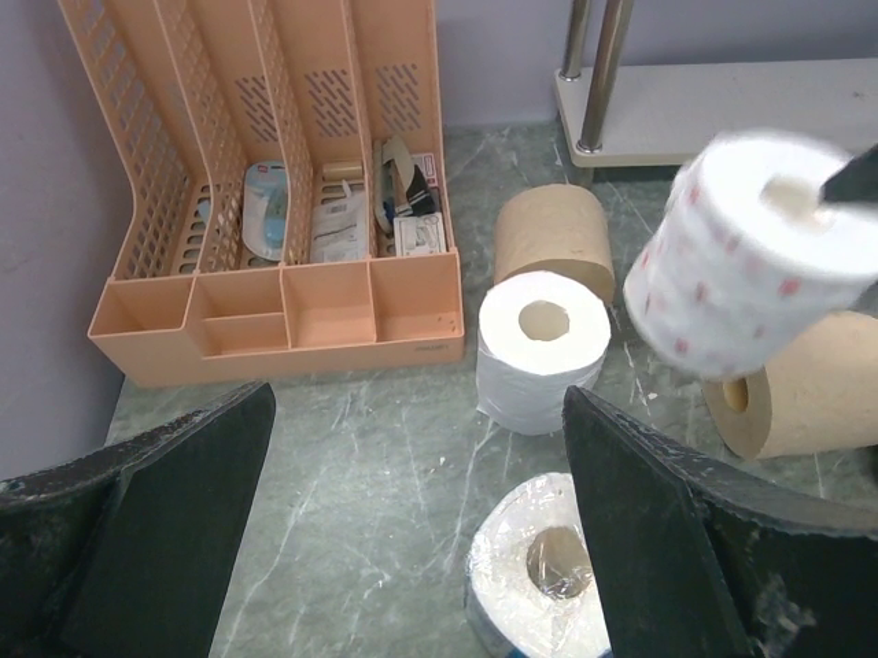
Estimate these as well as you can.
> Where does the plain white roll @ column 542, row 350 sit laterally compared with the fingertips?
A: 0.078 m to the left
B: 0.078 m to the right
B
